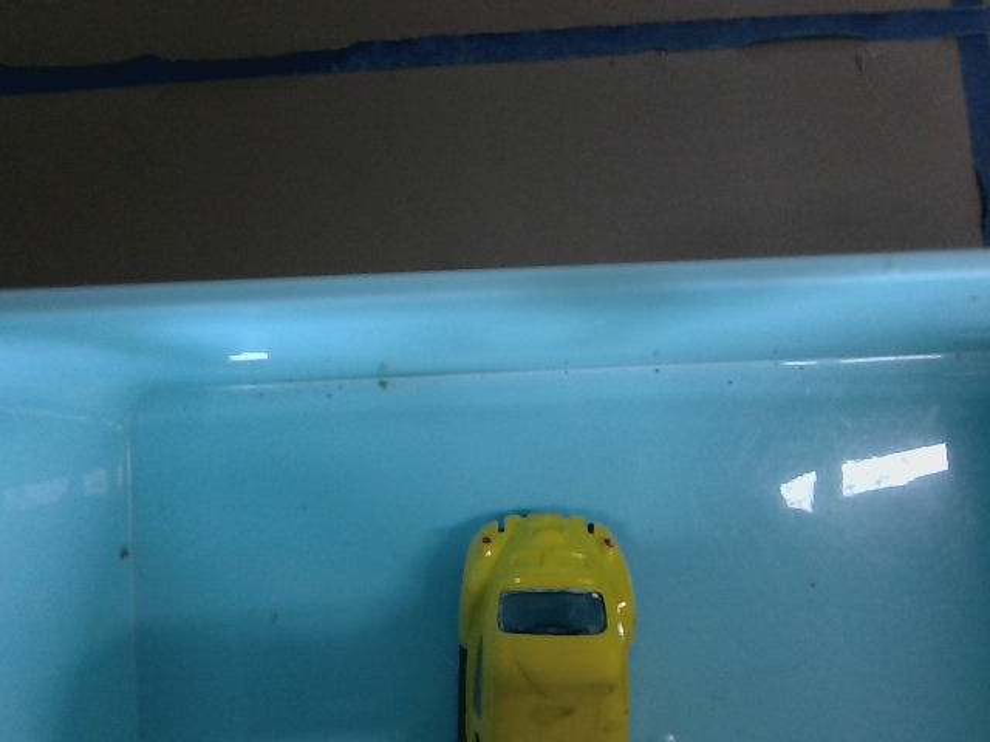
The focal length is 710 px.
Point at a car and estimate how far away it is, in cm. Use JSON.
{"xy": [548, 603], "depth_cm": 17.7}
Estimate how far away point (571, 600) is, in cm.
17.7
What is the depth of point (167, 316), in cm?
11.8
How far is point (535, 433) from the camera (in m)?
0.212
